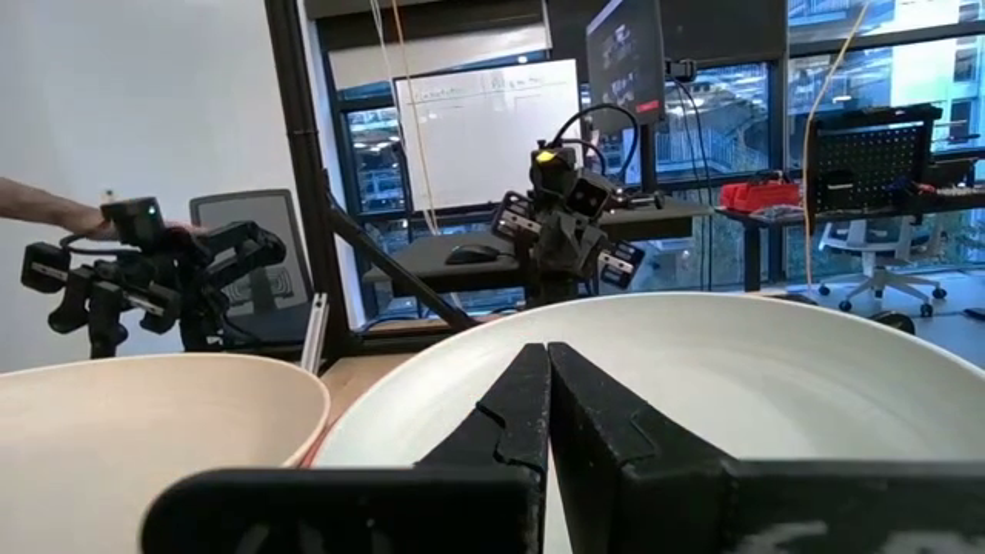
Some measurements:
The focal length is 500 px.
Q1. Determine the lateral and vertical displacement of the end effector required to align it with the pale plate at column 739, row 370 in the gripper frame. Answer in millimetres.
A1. Right 82 millimetres / down 47 millimetres.

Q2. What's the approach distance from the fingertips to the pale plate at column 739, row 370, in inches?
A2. 2.9 inches.

